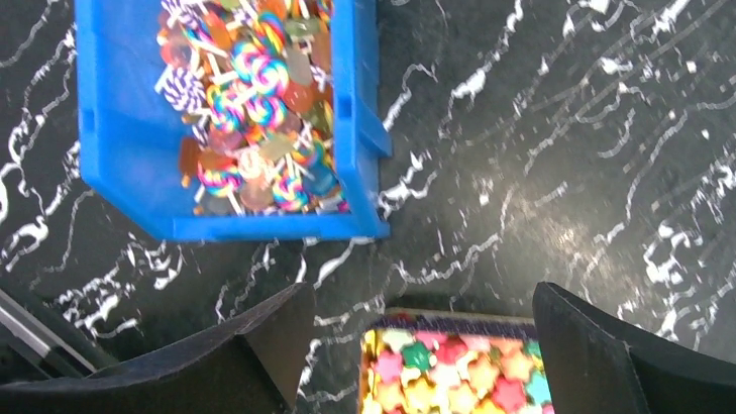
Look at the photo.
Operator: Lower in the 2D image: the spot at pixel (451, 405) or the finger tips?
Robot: the spot at pixel (451, 405)
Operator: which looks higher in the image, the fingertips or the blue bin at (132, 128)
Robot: the blue bin at (132, 128)
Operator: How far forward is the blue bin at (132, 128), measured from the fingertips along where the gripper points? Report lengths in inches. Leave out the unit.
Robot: 5.2
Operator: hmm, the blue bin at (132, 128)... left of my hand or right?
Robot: left
